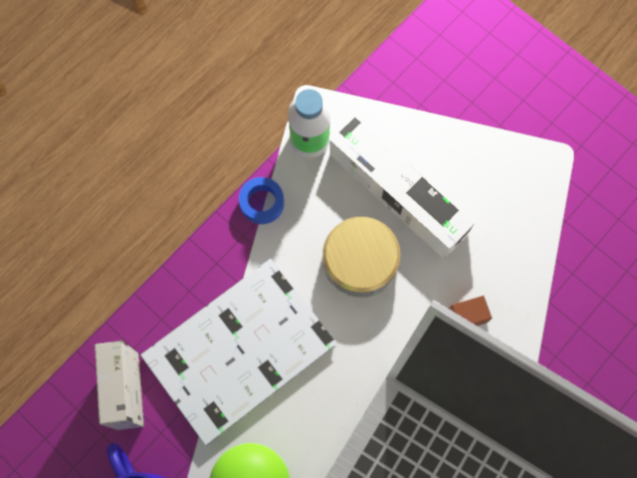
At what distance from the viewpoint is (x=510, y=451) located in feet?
2.887

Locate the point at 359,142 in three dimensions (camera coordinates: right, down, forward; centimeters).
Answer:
(4.6, -10.7, 95.0)

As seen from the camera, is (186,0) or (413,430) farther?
(186,0)

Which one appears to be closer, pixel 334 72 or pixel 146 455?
pixel 146 455

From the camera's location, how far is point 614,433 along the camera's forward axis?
739 mm

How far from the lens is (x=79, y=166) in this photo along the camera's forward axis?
1920 mm

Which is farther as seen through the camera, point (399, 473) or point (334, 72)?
point (334, 72)

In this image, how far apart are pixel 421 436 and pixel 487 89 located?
41.7 centimetres

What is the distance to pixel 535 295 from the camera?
945mm

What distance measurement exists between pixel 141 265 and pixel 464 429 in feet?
3.651

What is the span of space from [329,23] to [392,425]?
52.69 inches

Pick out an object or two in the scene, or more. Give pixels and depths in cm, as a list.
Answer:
- book [238, 351]: 91.4 cm
- can [360, 257]: 92.0 cm

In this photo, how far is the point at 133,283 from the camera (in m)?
1.844

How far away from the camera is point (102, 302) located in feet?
6.009

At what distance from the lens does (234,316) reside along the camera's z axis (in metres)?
0.925

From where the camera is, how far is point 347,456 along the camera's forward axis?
883 mm

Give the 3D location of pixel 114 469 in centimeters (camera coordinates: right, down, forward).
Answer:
(-19.7, 22.3, 82.4)

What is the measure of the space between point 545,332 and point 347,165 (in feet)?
0.943
